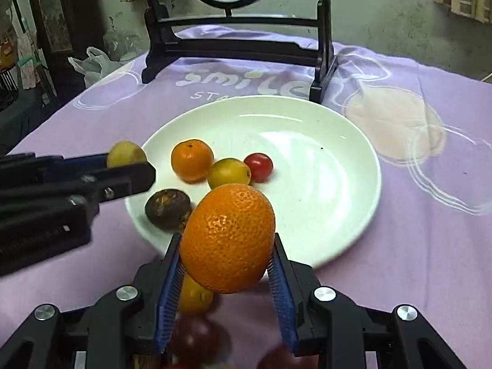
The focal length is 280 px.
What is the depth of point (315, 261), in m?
0.19
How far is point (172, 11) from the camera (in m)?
1.20
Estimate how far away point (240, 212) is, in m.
0.10
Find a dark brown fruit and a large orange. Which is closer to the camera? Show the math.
Dark brown fruit: pixel (167, 208), depth ≈ 24.6 cm
Large orange: pixel (228, 238), depth ≈ 9.5 cm
Depths: 9.5 < 24.6
Closer to the camera: large orange
